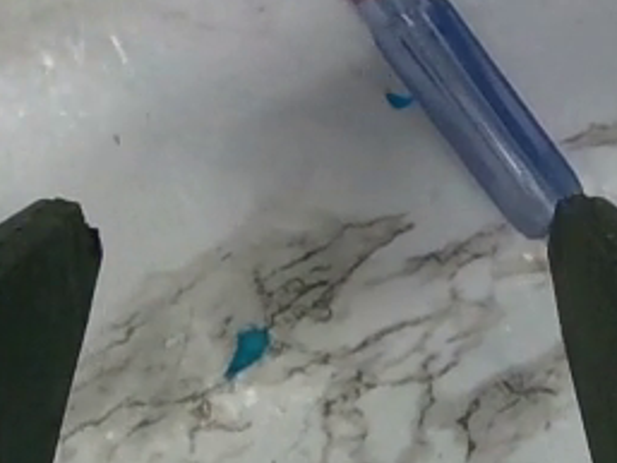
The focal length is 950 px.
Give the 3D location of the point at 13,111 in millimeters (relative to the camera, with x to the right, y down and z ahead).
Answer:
(-68, -28, 218)

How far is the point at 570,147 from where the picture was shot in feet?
0.71

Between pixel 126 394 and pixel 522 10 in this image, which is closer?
pixel 522 10

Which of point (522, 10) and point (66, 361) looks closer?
point (66, 361)

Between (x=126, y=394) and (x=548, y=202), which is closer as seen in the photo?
(x=548, y=202)

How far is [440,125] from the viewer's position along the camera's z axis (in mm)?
206

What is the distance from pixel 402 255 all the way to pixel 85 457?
0.09 meters

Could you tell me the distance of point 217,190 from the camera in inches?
8.70

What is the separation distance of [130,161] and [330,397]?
7.3 cm

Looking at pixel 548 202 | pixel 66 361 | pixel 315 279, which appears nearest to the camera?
pixel 66 361

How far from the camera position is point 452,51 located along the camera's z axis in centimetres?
19.8

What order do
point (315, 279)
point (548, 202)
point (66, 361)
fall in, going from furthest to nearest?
point (315, 279), point (548, 202), point (66, 361)

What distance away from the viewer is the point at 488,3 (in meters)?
0.21

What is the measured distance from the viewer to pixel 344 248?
22.3cm

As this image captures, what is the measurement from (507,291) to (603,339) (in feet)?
0.34

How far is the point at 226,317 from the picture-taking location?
228 mm

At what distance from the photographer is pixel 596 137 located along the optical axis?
0.22 metres

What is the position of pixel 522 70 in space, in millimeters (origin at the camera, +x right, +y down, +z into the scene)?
(49, -37, 212)

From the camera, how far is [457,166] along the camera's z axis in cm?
21.9

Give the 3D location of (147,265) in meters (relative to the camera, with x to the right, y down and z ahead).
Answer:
(-0.037, 0.007, 0.226)

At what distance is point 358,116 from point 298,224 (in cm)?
2.9

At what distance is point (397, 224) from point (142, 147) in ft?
0.20

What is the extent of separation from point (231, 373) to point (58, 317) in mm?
98
